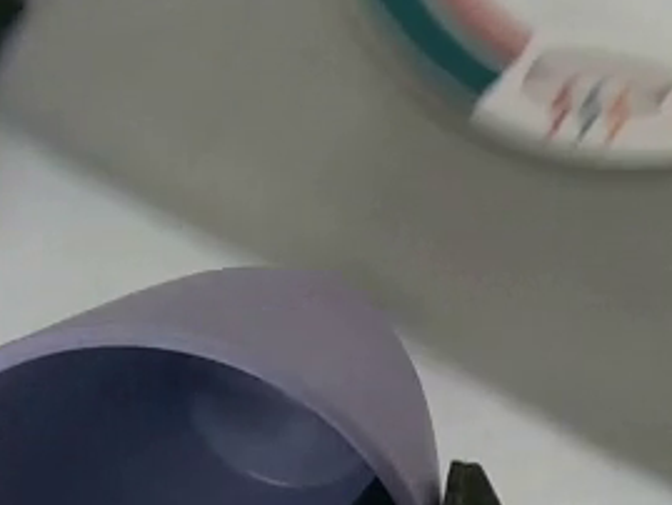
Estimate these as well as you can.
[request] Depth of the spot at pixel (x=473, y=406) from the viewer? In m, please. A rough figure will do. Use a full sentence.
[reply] The distance from the camera to the spot at pixel (x=473, y=406) comes out to 0.31 m.
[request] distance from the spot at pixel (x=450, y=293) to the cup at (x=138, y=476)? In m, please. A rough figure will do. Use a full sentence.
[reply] Measured in 3D, the distance from the spot at pixel (x=450, y=293) to the cup at (x=138, y=476) is 0.15 m.
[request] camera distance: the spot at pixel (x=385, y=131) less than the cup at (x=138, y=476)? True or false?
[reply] False.
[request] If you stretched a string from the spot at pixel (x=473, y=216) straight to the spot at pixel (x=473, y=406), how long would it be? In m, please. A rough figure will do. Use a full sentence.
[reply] From the spot at pixel (x=473, y=216) to the spot at pixel (x=473, y=406) it is 0.06 m.
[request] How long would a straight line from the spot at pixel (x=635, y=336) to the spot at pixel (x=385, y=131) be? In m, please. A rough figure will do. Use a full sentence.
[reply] As the crow flies, the spot at pixel (x=635, y=336) to the spot at pixel (x=385, y=131) is 0.10 m.
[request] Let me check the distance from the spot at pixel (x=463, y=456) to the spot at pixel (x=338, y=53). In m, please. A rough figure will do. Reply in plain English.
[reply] Straight-line distance, the spot at pixel (x=463, y=456) to the spot at pixel (x=338, y=53): 0.14 m.
